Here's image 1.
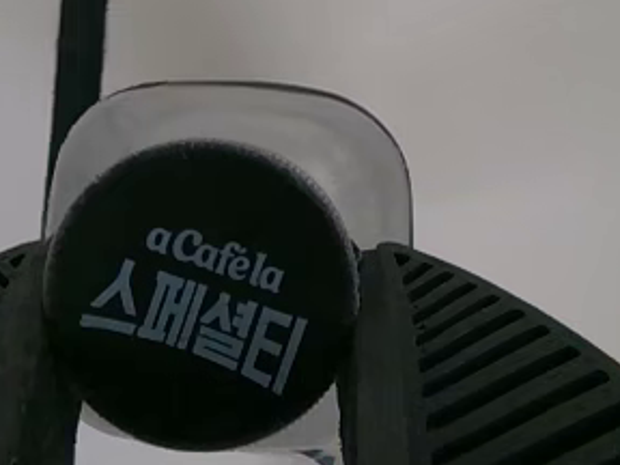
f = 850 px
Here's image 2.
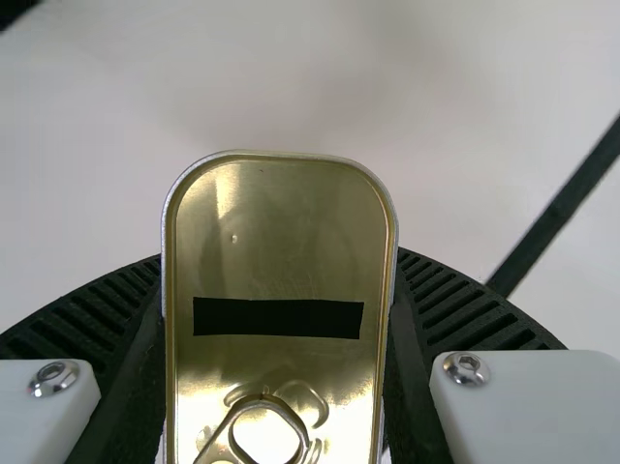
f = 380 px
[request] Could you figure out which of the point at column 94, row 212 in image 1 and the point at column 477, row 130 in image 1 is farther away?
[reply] the point at column 477, row 130 in image 1
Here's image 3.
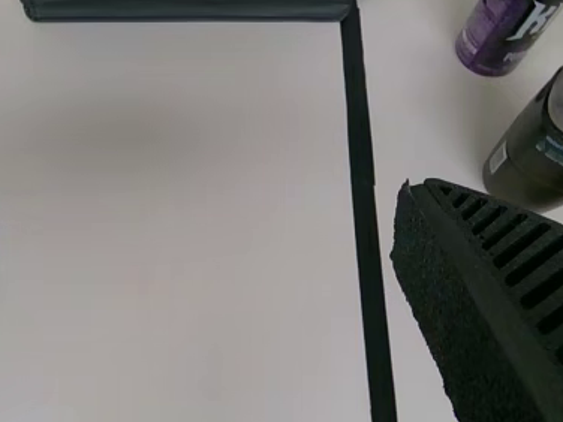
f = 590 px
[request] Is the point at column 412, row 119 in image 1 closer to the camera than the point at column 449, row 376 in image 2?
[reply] no
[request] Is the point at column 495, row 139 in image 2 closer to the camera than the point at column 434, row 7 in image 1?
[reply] yes
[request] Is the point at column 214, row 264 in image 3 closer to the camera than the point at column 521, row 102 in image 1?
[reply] no
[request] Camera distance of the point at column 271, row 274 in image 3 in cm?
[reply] 44.4cm
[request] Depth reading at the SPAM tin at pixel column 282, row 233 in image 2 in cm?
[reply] 9.2cm
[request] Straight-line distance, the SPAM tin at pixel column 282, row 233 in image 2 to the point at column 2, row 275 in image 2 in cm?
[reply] 19.4cm
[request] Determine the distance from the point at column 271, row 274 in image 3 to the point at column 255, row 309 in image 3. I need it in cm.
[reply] 2.8cm
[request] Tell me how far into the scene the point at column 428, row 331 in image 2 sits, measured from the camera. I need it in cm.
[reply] 8.0cm
